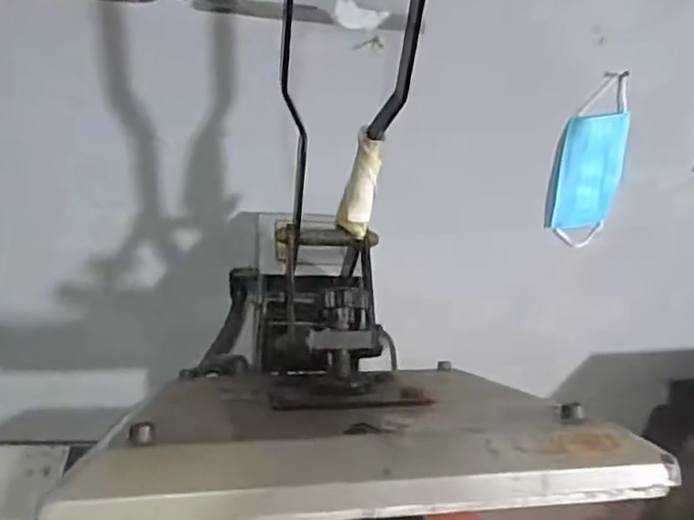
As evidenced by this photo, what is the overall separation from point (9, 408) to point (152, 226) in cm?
35.5

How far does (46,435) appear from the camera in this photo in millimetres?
905

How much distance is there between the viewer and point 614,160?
2.908ft

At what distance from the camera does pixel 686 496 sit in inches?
40.91

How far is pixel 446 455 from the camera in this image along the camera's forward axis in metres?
0.380

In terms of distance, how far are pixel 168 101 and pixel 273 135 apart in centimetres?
13.7

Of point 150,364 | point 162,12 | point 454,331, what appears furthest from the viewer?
point 454,331

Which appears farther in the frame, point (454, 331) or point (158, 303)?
point (454, 331)

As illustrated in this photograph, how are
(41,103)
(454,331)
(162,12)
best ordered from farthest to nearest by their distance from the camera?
1. (454,331)
2. (41,103)
3. (162,12)

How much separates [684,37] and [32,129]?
2.903 ft

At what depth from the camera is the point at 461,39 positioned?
0.870 metres

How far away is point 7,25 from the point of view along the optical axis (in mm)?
752

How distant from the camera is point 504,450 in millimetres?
384

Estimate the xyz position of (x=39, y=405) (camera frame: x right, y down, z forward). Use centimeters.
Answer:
(-44.9, 21.3, 90.9)

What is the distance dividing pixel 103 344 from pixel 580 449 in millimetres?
713

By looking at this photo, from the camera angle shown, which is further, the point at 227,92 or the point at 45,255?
the point at 45,255

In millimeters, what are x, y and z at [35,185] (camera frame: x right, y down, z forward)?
(-432, -104, 863)

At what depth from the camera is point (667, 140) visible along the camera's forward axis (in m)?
0.914

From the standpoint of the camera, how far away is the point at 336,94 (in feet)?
2.631

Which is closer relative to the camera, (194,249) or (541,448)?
(541,448)

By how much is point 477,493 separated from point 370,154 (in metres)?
0.331

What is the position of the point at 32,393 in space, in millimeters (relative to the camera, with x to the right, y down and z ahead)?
(-461, 195, 911)

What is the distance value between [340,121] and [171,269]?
0.314 metres
